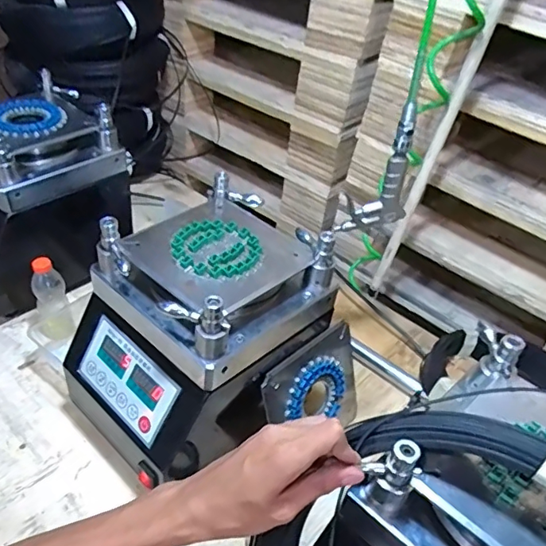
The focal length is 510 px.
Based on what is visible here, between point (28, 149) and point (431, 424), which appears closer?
point (431, 424)

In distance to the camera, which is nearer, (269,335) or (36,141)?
(269,335)

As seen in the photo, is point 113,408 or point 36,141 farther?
point 36,141

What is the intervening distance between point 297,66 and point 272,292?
2.157ft

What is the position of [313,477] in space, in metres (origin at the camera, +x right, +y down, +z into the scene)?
(0.031, 0.155, 0.378)

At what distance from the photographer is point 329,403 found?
0.711 meters

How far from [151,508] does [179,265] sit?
0.273m

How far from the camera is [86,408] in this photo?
702 mm

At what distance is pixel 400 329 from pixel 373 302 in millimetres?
74

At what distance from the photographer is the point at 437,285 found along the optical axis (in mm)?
1103

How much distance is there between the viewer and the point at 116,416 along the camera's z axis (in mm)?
595

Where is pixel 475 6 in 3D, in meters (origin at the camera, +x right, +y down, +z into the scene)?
(0.258, -0.339, 0.761)

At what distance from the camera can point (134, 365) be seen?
0.587 m

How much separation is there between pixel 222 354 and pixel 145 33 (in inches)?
33.73

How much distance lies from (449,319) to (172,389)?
660mm

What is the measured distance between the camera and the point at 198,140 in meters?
1.420

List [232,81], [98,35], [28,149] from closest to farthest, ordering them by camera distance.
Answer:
1. [28,149]
2. [98,35]
3. [232,81]

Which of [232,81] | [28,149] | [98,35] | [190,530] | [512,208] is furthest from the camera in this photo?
[232,81]

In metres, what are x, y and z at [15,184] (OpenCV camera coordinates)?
(-0.374, -0.126, 0.736)

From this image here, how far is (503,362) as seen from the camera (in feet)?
1.637

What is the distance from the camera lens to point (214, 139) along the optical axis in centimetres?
124.7

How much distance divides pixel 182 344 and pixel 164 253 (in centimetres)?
11.2

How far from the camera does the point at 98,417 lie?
2.263ft
